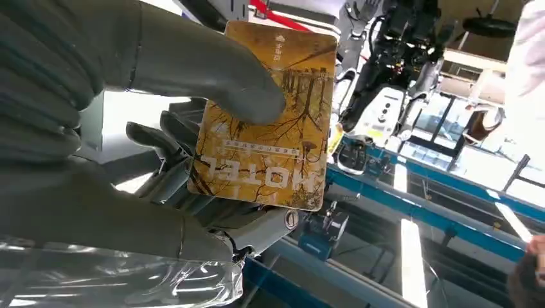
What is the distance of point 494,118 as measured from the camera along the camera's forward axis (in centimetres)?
337.5

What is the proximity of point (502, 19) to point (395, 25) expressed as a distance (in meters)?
0.924

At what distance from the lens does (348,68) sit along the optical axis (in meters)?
1.737

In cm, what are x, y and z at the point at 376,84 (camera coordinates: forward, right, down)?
(179.6, 67.1, -46.5)

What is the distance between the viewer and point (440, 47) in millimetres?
1785

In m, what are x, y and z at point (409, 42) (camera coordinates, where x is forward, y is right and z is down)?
(1.722, 0.854, -0.709)

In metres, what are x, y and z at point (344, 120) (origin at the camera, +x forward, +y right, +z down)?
(1.887, 0.488, -0.243)

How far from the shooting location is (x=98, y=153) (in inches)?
116.15

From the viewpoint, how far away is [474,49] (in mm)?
1962

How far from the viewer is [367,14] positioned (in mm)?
1651

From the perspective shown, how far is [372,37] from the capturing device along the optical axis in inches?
70.47

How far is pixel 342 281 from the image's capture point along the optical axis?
2243 millimetres

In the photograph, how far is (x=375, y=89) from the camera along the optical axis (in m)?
1.787
